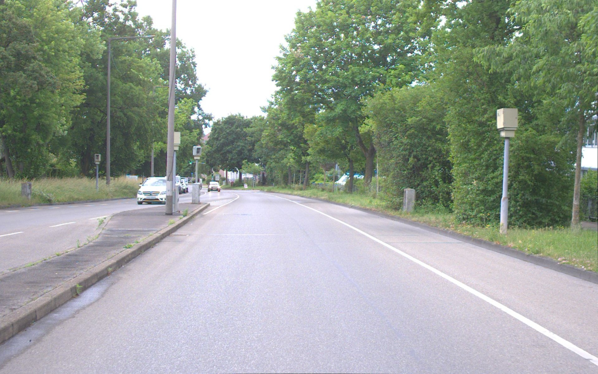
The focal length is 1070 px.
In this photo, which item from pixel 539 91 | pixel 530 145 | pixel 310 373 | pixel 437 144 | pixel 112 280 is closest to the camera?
pixel 310 373

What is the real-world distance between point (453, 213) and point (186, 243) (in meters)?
14.3

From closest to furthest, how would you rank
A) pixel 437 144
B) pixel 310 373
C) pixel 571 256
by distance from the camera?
pixel 310 373 → pixel 571 256 → pixel 437 144

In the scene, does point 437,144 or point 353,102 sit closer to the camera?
point 437,144

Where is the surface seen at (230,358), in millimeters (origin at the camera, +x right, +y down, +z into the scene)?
(-560, 1455, 8921)

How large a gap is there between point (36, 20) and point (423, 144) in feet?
89.1

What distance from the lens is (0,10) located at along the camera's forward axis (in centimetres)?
4959

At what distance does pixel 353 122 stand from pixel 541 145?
39.3m

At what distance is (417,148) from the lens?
39826 millimetres

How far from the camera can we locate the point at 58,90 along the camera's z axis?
198ft

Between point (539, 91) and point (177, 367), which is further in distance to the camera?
point (539, 91)

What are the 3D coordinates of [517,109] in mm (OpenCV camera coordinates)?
(4999, -1663, 24224)

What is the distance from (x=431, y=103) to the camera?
38316 mm

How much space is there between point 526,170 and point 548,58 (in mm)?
4645

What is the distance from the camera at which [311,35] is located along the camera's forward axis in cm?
6853

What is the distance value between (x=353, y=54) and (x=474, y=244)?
136ft

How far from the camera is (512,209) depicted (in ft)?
80.0

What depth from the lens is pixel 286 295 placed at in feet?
44.3

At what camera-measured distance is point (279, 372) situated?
837 centimetres

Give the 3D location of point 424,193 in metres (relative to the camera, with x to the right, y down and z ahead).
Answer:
(4.66, 0.36, 39.12)

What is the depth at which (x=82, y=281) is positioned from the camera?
538 inches

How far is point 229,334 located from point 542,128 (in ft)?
61.8

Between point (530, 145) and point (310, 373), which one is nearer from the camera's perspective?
point (310, 373)
